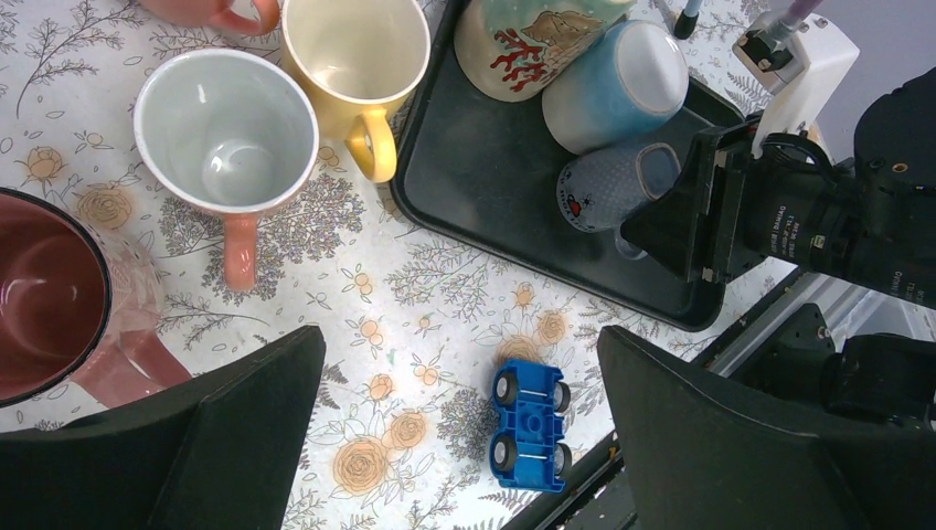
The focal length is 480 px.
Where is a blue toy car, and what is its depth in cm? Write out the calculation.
Location: (531, 460)
Opposite edges: (529, 489), (535, 364)
Apparent size = √((535 − 529)² + (489 − 364)²) = 125 px
Actual size ≈ 9.4 cm
Depth = focal length × actual size ÷ apparent size = 480 × 9.4 ÷ 125 = 36.1 cm
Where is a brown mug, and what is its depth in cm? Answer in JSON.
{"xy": [83, 298], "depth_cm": 28.4}
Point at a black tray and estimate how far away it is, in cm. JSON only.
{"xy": [482, 157], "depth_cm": 39.5}
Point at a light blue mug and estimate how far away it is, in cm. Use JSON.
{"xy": [615, 94], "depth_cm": 34.7}
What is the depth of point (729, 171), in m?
0.271
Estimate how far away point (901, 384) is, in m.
0.378
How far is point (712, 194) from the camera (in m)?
0.286
